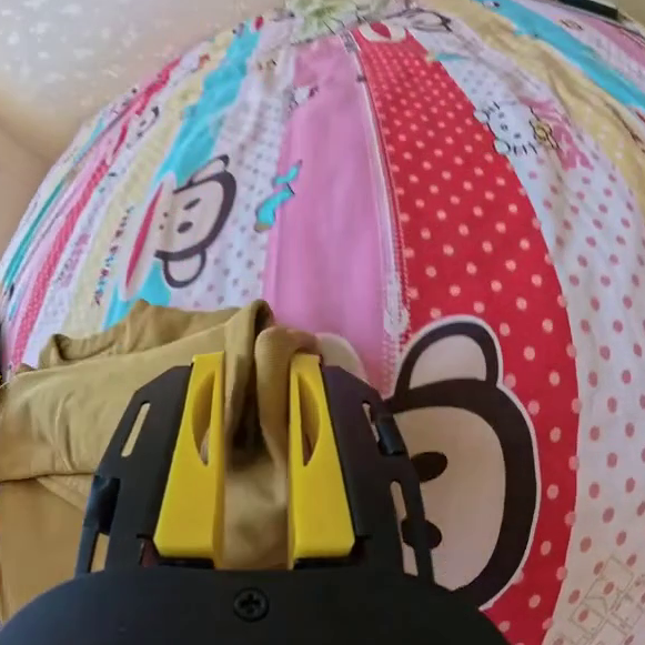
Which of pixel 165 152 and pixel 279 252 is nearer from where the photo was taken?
pixel 279 252

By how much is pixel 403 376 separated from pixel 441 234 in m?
0.130

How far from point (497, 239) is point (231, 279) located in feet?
0.871

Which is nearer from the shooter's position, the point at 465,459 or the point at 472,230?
the point at 465,459

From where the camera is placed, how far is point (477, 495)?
0.578 feet

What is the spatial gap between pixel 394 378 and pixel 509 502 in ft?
0.390

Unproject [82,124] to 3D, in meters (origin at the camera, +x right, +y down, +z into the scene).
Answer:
(-1.274, -1.214, 1.259)

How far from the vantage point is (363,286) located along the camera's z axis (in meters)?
0.271

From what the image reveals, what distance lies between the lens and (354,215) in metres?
0.308

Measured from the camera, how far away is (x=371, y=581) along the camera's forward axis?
0.045 m

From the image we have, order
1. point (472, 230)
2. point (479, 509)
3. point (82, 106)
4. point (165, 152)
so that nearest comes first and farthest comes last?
1. point (479, 509)
2. point (472, 230)
3. point (165, 152)
4. point (82, 106)

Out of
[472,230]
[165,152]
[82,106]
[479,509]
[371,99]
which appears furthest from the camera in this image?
[82,106]

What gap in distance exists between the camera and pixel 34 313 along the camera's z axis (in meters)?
0.503

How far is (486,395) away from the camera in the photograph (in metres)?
0.202

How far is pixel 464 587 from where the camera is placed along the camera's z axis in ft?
0.487

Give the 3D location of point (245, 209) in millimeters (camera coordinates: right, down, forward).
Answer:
(-92, -146, 379)

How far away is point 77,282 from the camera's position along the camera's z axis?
18.47 inches

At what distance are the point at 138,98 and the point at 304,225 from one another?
1238 millimetres

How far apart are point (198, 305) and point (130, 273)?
0.170 m

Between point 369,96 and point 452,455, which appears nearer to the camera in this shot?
point 452,455

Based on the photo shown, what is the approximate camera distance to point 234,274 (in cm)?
33.7

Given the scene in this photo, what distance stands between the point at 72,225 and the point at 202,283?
1.893 ft

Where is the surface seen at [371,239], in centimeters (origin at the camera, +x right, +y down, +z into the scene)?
(4.6, -7.7, 28.8)
